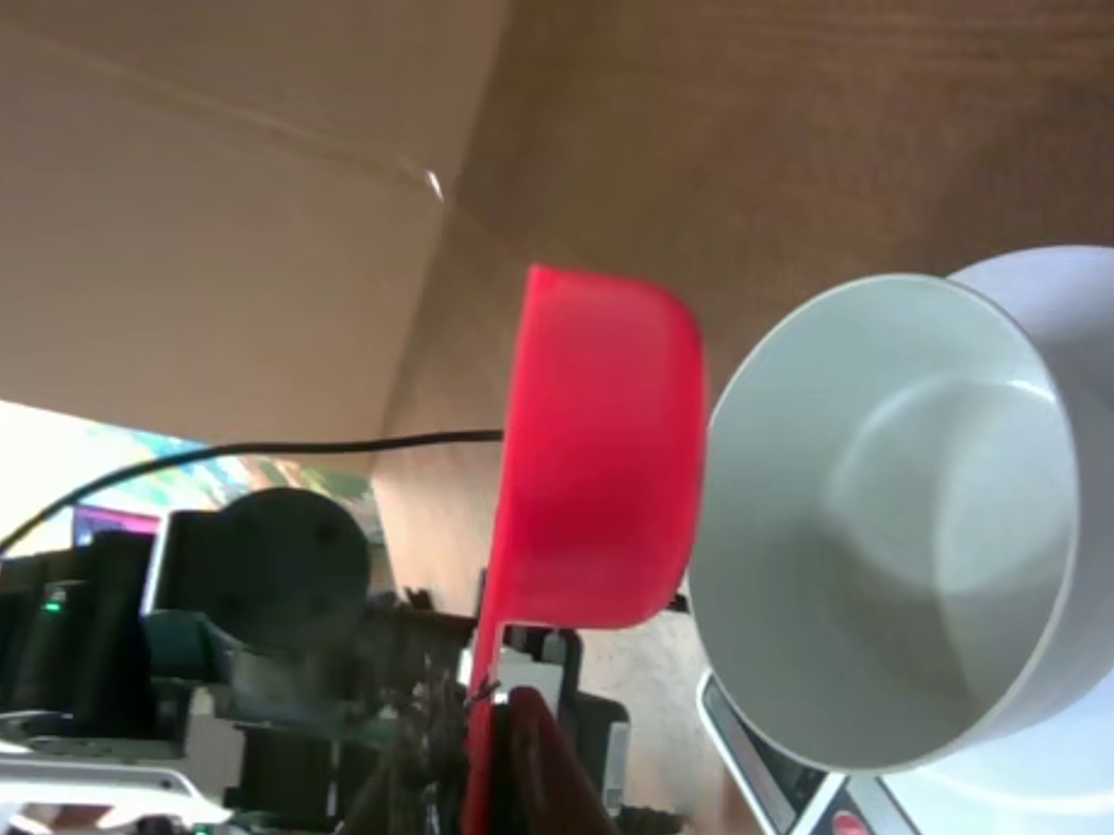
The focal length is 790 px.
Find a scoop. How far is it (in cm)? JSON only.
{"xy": [605, 421], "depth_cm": 11.0}
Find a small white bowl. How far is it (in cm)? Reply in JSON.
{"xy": [923, 566], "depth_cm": 22.0}
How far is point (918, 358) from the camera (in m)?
0.221
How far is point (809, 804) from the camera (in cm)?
26.8
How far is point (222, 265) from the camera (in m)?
0.911
